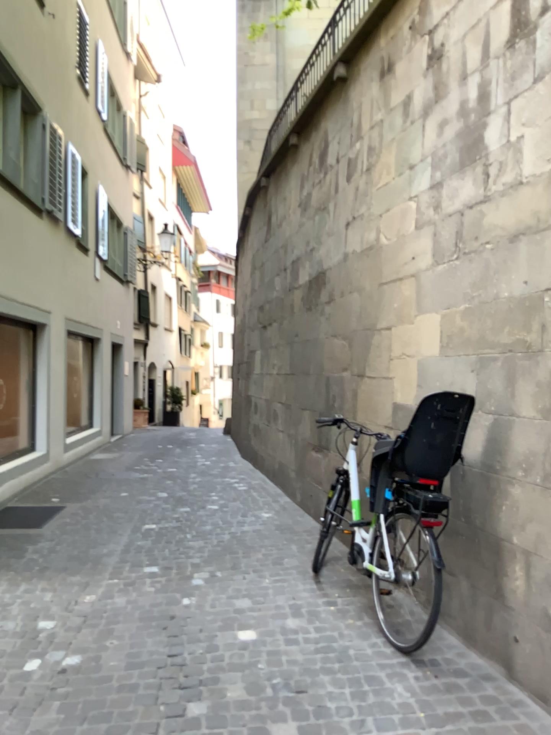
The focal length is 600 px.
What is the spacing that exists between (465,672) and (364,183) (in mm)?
3466

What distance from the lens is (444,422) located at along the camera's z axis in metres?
2.99

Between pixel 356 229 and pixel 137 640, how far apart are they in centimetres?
336

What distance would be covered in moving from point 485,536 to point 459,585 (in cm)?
37

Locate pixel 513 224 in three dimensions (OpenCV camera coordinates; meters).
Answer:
(1.14, -0.68, 2.91)

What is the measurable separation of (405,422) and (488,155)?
5.35ft

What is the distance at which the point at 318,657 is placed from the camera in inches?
118

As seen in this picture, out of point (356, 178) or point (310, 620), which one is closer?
point (310, 620)

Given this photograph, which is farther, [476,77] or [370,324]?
[370,324]

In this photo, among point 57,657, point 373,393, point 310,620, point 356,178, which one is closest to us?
point 57,657

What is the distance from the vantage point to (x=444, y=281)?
137 inches

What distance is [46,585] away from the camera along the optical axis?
4.03 m

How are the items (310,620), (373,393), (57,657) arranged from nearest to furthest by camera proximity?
(57,657) → (310,620) → (373,393)

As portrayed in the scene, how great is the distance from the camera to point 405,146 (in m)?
4.09

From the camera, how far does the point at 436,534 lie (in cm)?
322

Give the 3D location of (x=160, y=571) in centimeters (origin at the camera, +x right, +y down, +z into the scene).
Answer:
(-82, 146, 427)

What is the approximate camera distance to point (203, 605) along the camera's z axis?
12.0 ft

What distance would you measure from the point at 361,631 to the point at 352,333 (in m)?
2.32

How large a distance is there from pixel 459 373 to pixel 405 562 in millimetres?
1076

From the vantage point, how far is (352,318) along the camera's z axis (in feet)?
15.9

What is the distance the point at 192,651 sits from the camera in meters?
3.10

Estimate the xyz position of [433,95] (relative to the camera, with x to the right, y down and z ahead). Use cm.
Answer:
(97, -167, 373)

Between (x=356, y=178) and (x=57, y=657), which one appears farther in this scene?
(x=356, y=178)
